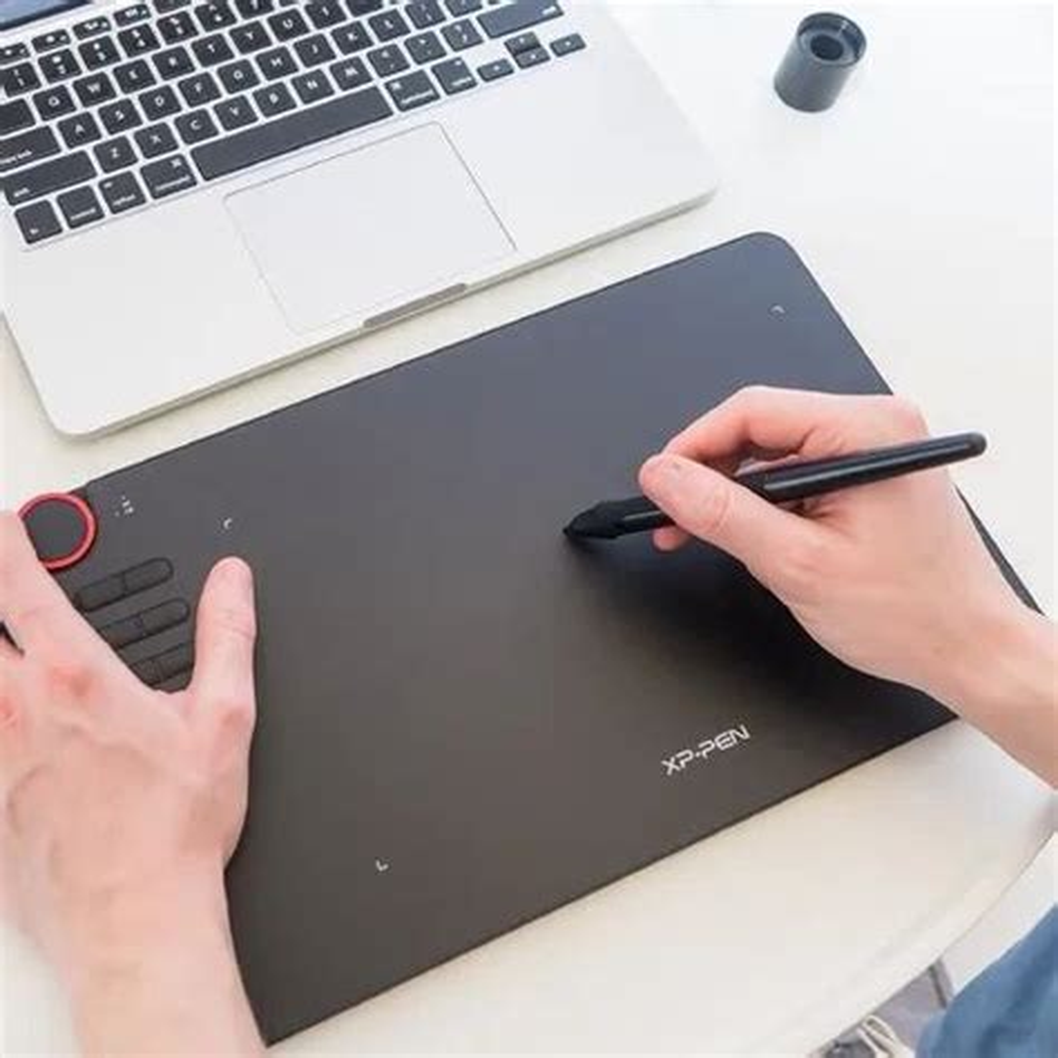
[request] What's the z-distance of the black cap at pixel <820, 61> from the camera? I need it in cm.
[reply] 93.6
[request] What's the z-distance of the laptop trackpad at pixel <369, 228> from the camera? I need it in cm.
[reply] 88.4
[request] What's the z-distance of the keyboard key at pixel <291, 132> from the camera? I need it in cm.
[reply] 89.1
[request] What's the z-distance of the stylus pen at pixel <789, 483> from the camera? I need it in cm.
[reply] 78.1
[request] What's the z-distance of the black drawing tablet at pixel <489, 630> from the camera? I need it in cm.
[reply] 80.7
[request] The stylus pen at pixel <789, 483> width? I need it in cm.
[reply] 1.4
